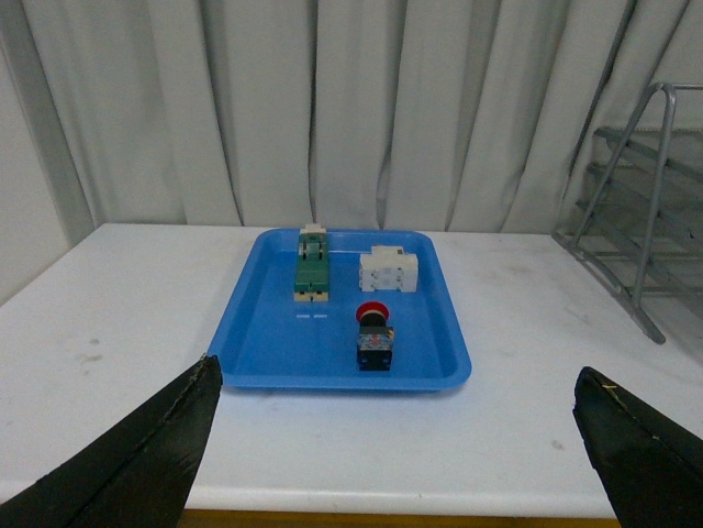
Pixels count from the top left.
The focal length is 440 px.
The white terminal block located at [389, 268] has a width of 3 in.
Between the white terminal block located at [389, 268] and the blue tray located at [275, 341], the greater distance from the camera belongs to the white terminal block.
